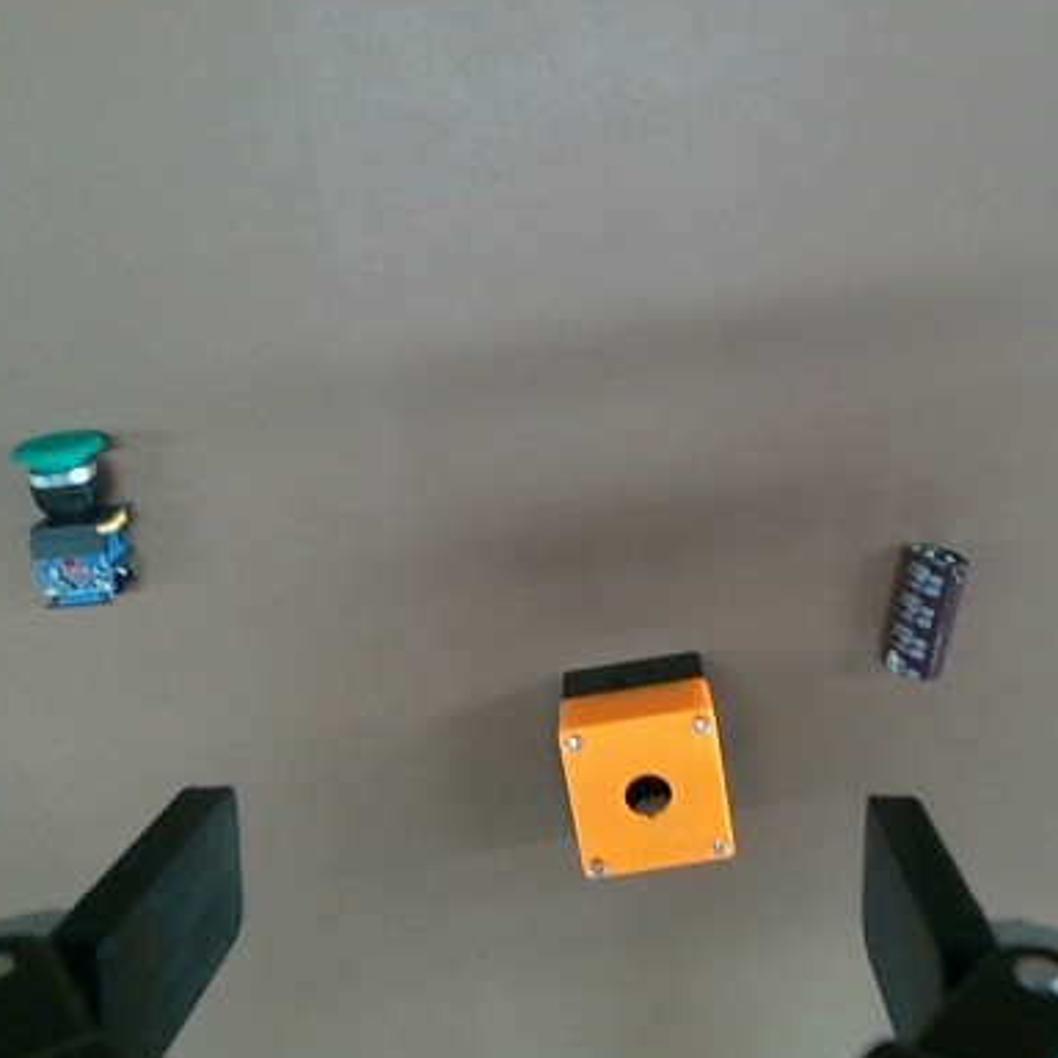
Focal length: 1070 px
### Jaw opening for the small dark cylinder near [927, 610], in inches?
1.3in.

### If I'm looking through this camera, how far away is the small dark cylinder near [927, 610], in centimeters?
51.6cm.

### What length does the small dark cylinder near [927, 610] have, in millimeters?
68mm.

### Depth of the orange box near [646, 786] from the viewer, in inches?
19.9in.

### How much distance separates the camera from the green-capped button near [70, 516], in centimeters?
49.1cm.

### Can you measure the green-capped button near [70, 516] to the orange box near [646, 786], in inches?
11.7in.

